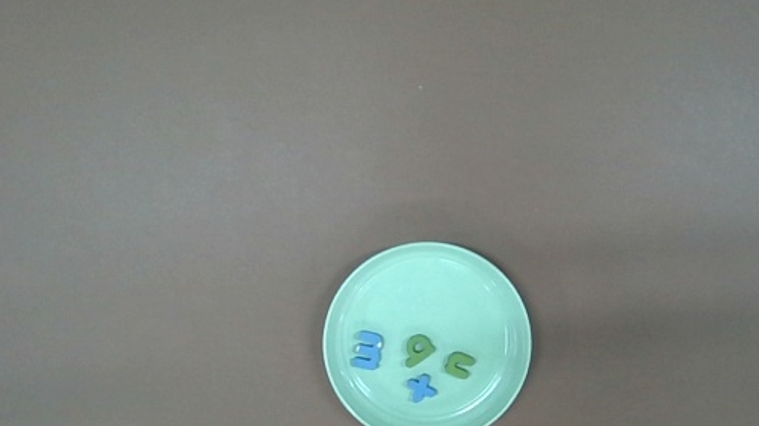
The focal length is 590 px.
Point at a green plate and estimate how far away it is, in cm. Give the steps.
Location: (427, 328)
Endpoints: (324, 343), (531, 343)
Size in the image = 531 - 324 = 207 px
Physical size ≈ 20.0 cm
Distance = focal length · physical size / size in the image = 590 · 20.0 / 207 = 57.0 cm
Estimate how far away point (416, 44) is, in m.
0.549
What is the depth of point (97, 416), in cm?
59.8
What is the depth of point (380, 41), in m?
0.548
